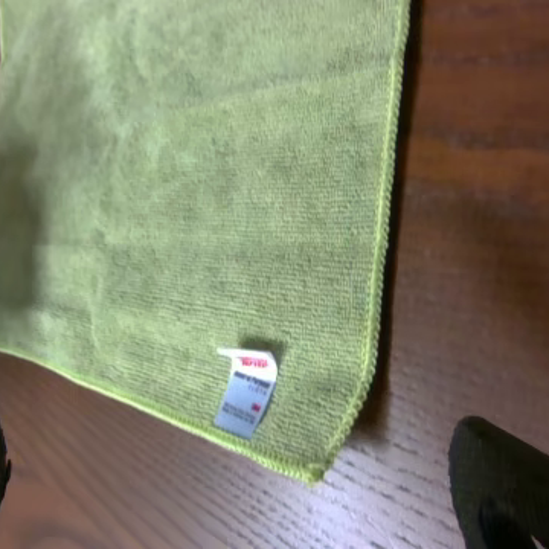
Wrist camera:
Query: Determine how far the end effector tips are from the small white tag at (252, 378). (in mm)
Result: 95 mm, roughly.
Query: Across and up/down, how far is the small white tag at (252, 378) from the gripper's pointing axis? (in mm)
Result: Move the gripper 11 mm to the right and 44 mm down.
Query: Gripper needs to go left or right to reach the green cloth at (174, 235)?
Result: Pretty sure it's left.
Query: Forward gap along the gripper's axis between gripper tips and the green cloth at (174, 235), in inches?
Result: 5.5 in from the fingertips.
